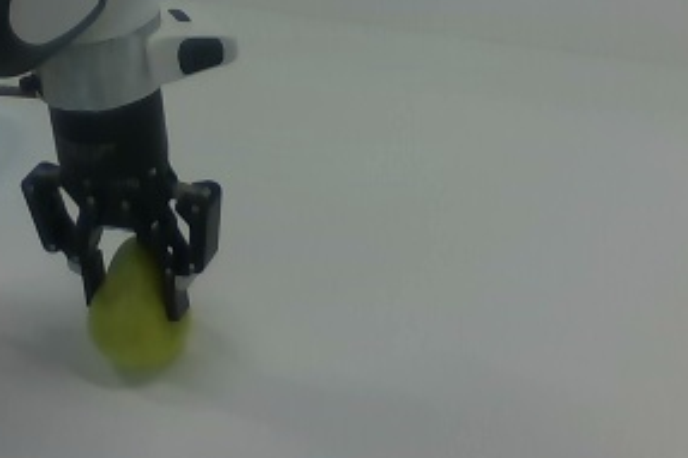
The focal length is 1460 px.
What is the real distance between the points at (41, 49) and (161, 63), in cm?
11.2
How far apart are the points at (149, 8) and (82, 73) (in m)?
0.058
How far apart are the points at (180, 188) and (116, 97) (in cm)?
9.0
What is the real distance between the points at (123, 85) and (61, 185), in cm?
11.7
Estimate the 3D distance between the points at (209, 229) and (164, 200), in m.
0.037
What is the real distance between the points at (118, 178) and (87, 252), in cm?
9.5
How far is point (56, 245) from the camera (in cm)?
100.9
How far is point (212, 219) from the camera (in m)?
0.961
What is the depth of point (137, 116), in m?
0.921
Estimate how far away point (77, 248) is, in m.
1.001
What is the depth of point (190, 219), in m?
0.947
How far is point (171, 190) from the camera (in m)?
0.953
